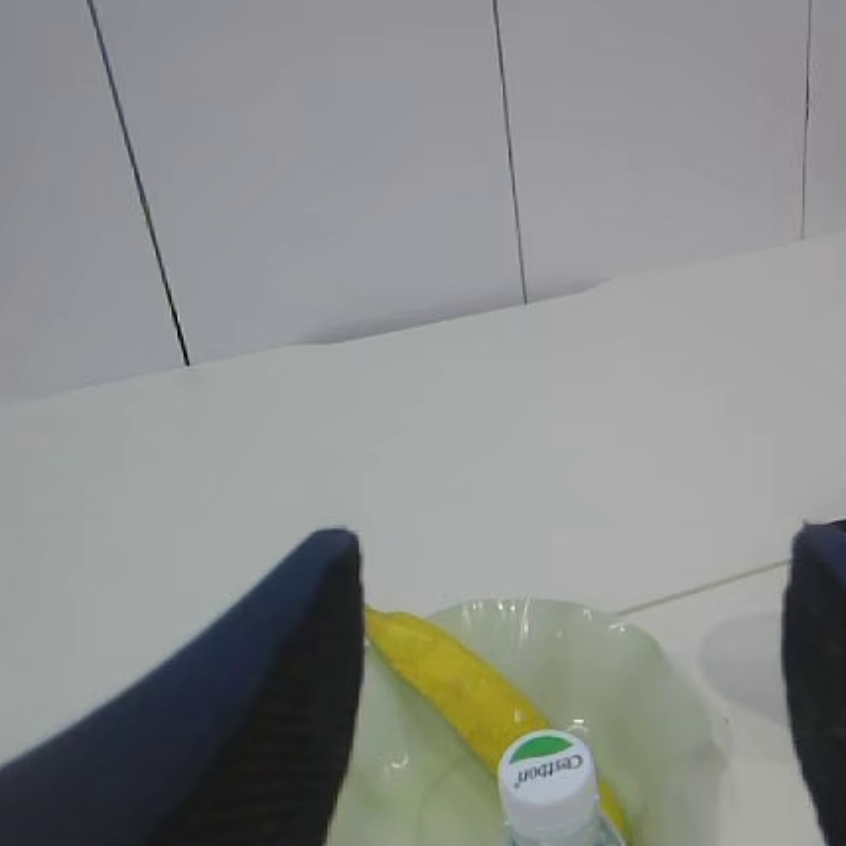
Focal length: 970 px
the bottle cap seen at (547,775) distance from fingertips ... 22.6 centimetres
